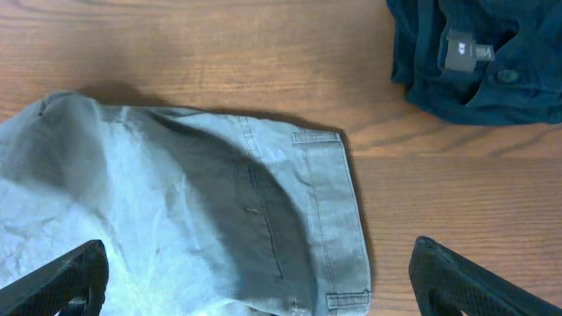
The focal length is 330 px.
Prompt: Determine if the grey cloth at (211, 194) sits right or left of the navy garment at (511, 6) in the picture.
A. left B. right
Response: A.

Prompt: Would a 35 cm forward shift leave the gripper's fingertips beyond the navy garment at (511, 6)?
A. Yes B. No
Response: A.

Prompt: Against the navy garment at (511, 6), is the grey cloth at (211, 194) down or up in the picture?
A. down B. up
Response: A.

